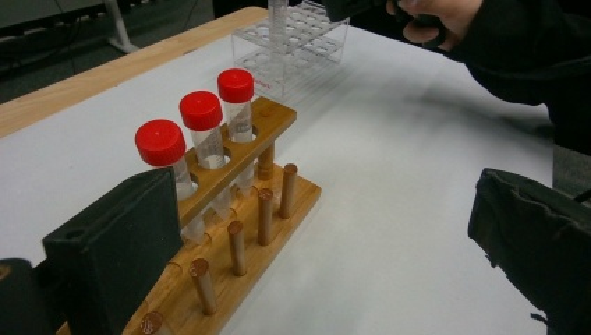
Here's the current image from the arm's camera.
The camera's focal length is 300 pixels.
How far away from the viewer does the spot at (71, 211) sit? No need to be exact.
Around 10 in.
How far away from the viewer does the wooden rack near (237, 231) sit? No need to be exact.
Around 7 in.
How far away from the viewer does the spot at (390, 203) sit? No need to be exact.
Around 11 in.
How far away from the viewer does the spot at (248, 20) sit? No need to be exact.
Around 24 in.
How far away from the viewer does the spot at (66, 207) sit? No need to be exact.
Around 10 in.
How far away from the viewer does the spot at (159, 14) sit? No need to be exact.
Around 80 in.
